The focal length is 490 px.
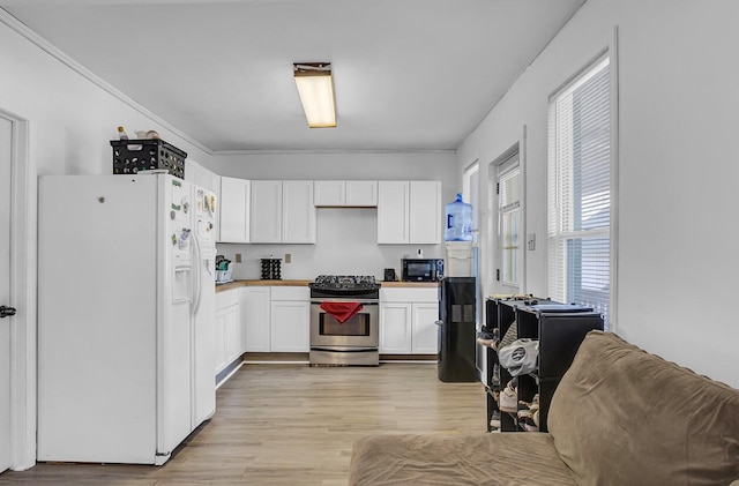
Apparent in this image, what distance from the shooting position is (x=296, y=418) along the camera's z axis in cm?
373

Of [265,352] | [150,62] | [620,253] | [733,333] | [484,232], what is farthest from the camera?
[265,352]

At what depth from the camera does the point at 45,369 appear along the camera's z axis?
114 inches

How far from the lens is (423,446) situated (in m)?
1.91

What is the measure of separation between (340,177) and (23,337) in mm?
3997

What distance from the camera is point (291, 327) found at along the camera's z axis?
18.4ft

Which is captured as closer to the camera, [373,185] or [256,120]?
[256,120]

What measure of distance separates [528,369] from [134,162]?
9.02ft

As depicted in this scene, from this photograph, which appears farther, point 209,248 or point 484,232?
point 484,232

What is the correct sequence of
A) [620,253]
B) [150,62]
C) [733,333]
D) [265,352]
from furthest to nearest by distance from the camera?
[265,352] > [150,62] > [620,253] > [733,333]

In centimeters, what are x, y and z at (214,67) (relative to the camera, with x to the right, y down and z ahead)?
(-109, -123, 341)

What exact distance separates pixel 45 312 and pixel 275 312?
9.31 feet

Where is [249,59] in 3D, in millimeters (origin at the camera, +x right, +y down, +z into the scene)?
(-801, -1231, 3264)

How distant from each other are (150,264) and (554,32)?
278 centimetres

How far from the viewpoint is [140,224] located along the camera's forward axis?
2938mm

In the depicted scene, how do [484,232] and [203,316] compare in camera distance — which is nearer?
[203,316]

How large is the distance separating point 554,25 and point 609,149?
0.90m

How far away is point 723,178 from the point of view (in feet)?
5.03

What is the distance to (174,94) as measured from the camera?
397cm

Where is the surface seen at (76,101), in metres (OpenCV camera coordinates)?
(-2.01, -0.98, 3.35)

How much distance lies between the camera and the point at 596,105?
8.20 ft

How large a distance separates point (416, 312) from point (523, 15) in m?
3.57

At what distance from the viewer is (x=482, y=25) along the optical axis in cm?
279
